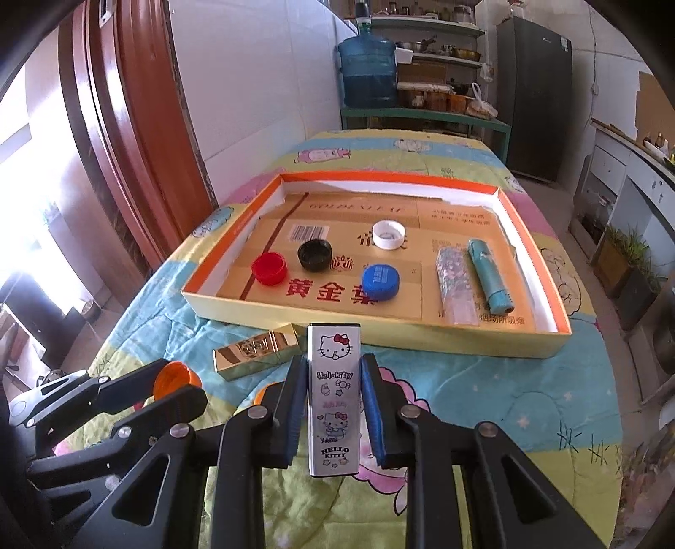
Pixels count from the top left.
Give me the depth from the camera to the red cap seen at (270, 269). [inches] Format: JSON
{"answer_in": 8.9}
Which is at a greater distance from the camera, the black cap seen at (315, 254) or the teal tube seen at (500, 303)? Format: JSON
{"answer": "black cap"}
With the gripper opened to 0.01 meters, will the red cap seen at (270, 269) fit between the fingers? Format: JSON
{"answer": false}
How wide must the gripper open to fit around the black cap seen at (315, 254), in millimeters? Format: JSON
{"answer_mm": 30}
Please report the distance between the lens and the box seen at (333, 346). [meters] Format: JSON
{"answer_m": 0.118}
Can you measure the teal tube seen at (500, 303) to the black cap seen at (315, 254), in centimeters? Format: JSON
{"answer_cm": 16.2}
